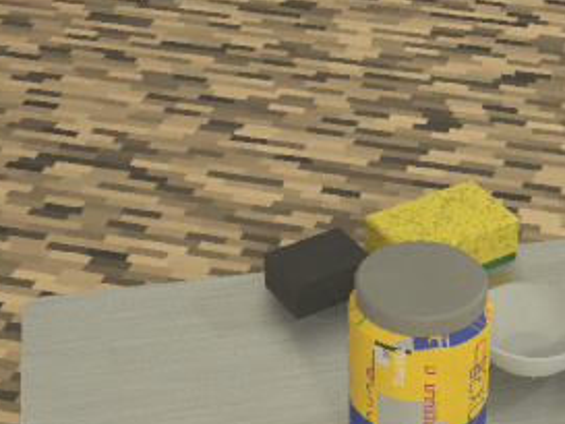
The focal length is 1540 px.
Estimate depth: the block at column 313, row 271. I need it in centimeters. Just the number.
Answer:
104.0
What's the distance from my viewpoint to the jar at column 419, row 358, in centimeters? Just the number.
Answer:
85.6
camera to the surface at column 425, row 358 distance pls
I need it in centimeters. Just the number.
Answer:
85.5
